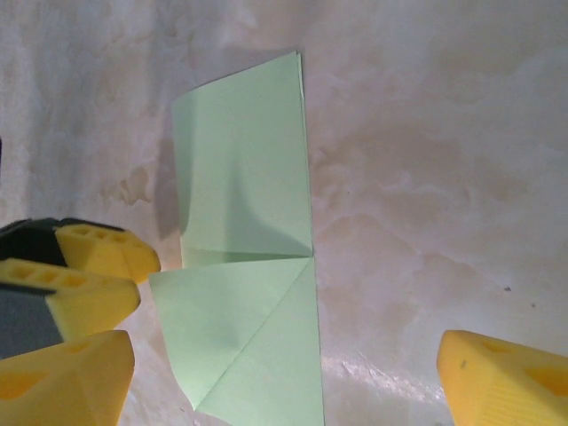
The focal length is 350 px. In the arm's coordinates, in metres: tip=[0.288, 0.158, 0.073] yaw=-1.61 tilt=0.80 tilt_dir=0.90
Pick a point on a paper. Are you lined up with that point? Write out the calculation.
Paper: pixel (237, 311)
Spot straight below the gripper: (384, 300)
Error right in the image: about -0.085 m
Error up in the image: about -0.018 m
Image right, in the arm's axes = (cos(yaw), sin(yaw)) = (cos(-1.61), sin(-1.61)) = (-0.039, -0.999)
Image up, in the arm's axes = (-sin(yaw), cos(yaw)) = (0.999, -0.039)
Move = error right * image right + error up * image up = -0.085 * (-0.039, -0.999) + (-0.018) * (0.999, -0.039) = (-0.015, 0.086) m
Target = tip + move = (0.288, 0.158) + (-0.015, 0.086) = (0.273, 0.244) m
Length of the move = sqrt((-0.015)^2 + 0.086^2) = 0.087 m
Lined up (within 0.02 m)? 0.087 >= 0.02, so no
